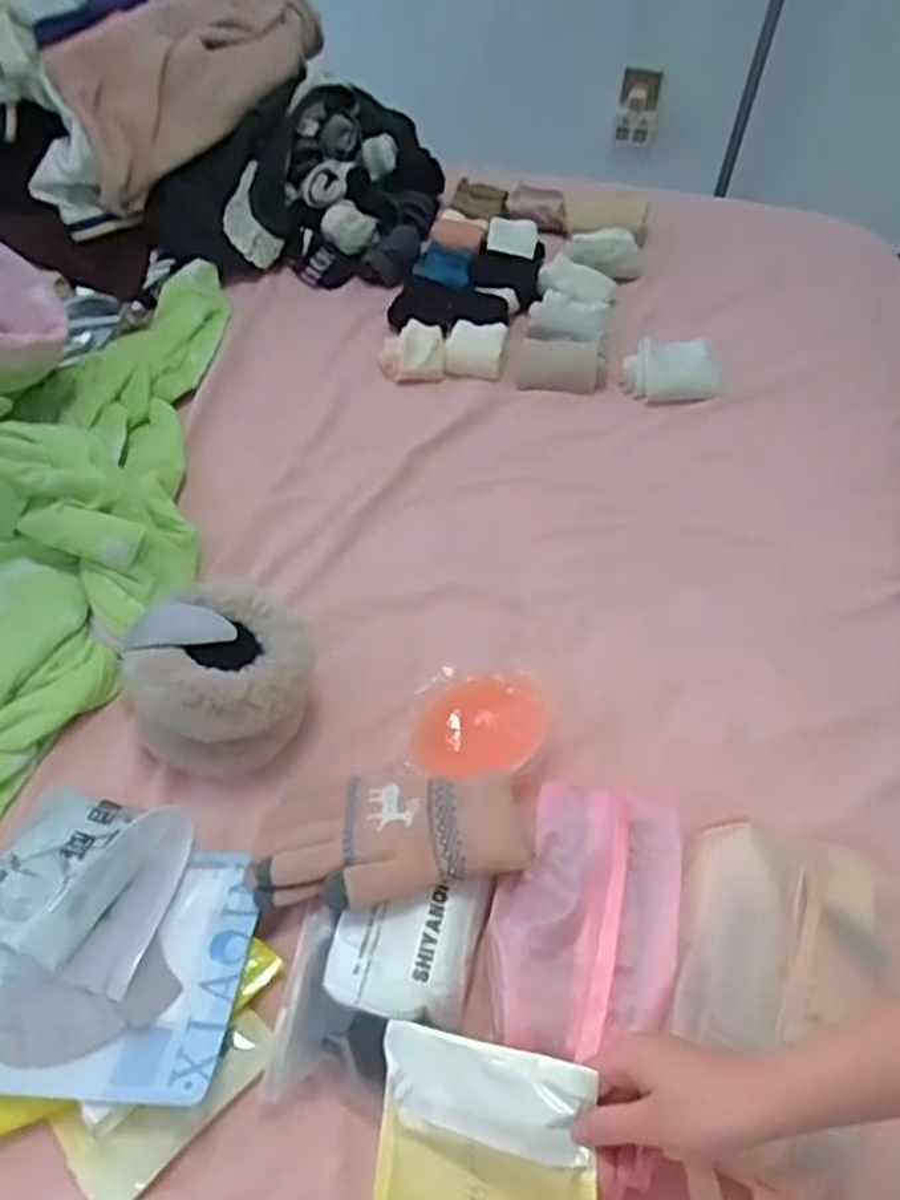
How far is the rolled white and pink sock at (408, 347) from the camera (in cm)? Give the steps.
Edges: (380, 353), (445, 352)
Actual size ~ 7.7 cm
Size in the image = sqrt((445 - 380)**2 + (353 - 352)**2) = 65 px
Focal length ~ 860 px
Depth = focal length * actual size / size in the image = 860 * 7.7 / 65 = 101.9 cm
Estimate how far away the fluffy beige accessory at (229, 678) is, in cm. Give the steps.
Edges: (226, 577), (226, 777)
Actual size ~ 16.1 cm
Size in the image = 777 - 577 = 200 px
Depth = focal length * actual size / size in the image = 860 * 16.1 / 200 = 69.2 cm
